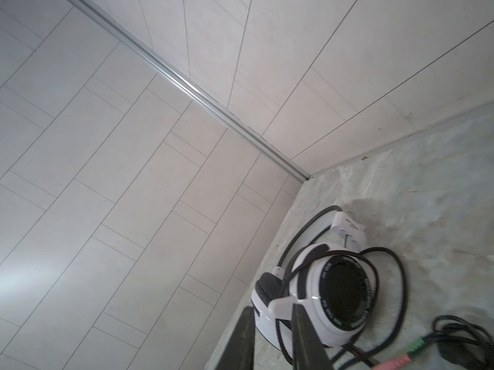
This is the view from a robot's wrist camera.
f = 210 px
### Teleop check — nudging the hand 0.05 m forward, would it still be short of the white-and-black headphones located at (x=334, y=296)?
Yep

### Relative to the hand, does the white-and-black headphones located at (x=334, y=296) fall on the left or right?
Right

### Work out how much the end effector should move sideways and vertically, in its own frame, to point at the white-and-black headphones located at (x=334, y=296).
Right: 0.062 m, down: 0.086 m

